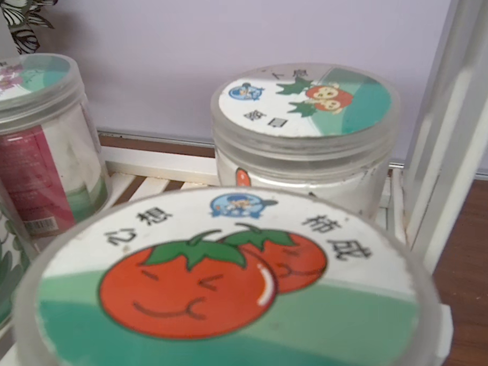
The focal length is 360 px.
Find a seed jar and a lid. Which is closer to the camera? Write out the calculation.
Seed jar: pixel (302, 119), depth ≈ 16.4 cm
Lid: pixel (8, 92), depth ≈ 20.6 cm
Comparison: 16.4 < 20.6
Closer: seed jar
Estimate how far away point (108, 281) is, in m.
0.069
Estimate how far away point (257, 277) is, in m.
0.070
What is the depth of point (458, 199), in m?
0.135
